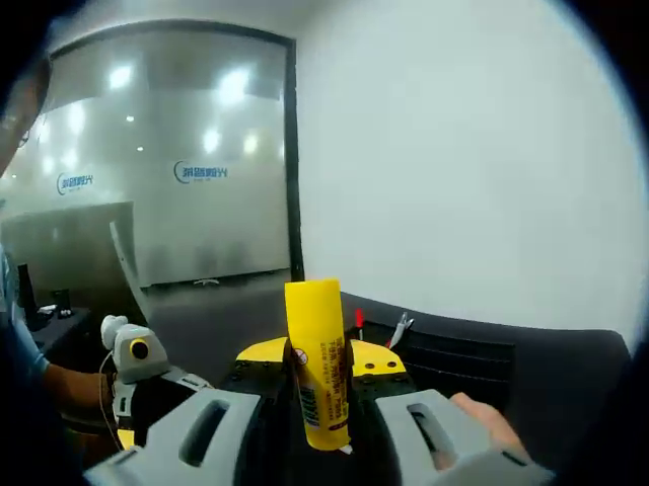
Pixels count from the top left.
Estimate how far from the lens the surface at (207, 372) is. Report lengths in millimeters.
298mm
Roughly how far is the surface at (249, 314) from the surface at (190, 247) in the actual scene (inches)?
16.1in
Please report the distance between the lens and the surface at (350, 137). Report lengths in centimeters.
70.9cm
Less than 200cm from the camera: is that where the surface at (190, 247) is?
yes
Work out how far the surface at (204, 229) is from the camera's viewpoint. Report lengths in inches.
31.6in
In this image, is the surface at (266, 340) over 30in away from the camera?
no
